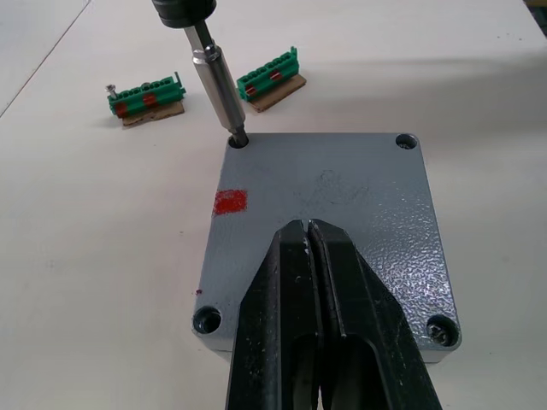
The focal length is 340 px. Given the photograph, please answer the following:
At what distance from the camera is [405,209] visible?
0.348ft

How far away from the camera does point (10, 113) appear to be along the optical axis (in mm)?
237

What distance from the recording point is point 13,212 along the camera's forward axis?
7.38 inches

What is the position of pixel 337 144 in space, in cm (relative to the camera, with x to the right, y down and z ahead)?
(2.3, -2.2, 12.3)

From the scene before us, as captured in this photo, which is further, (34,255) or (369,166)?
(34,255)

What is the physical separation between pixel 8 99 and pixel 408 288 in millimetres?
302

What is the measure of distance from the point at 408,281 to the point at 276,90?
17.1 centimetres

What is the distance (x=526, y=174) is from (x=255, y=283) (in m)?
0.176

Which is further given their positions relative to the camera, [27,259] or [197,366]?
[27,259]

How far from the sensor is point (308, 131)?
0.209 m

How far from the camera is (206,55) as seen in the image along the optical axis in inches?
3.73

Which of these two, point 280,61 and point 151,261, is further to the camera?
point 280,61

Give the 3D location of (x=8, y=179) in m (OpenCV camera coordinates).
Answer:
(-0.164, -0.016, 0.201)

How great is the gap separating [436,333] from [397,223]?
0.033m

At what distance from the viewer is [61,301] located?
0.513 ft

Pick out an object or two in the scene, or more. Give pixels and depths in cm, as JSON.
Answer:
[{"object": "lid", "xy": [342, 206], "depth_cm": 10.8}]

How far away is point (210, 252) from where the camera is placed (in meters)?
0.101

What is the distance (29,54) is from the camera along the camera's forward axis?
0.922ft
